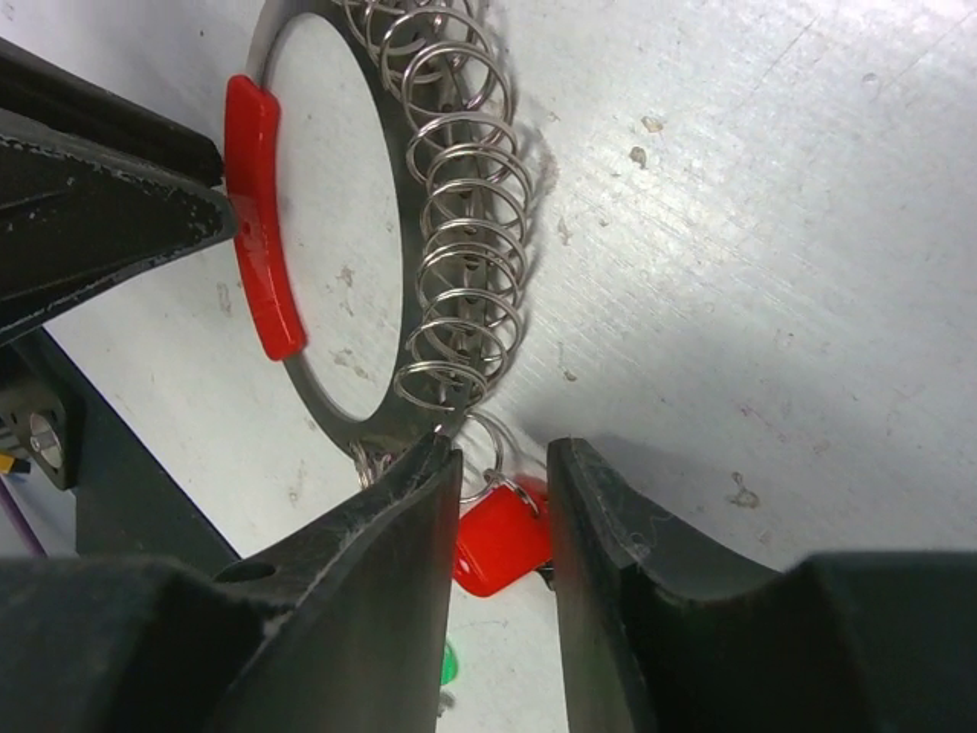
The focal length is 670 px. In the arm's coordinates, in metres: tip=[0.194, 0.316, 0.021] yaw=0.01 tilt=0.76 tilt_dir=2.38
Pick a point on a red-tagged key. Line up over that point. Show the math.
Red-tagged key: pixel (503, 538)
Where the gripper would land: (535, 423)
Error right in the picture: about -0.002 m
Error up in the picture: about -0.029 m
Picture right, in the arm's axes = (cos(yaw), sin(yaw)) = (cos(0.01), sin(0.01)) = (1.000, 0.010)
Picture up, in the arm's axes = (-sin(yaw), cos(yaw)) = (-0.010, 1.000)
Move = error right * picture right + error up * picture up = -0.002 * (1.000, 0.010) + (-0.029) * (-0.010, 1.000) = (-0.002, -0.029) m
Goal = tip + move = (0.194, 0.316) + (-0.002, -0.029) = (0.192, 0.287) m
Length of the move = sqrt((-0.002)^2 + (-0.029)^2) = 0.029 m
Lined up before the move (within 0.02 m)? 0.029 >= 0.02, so no
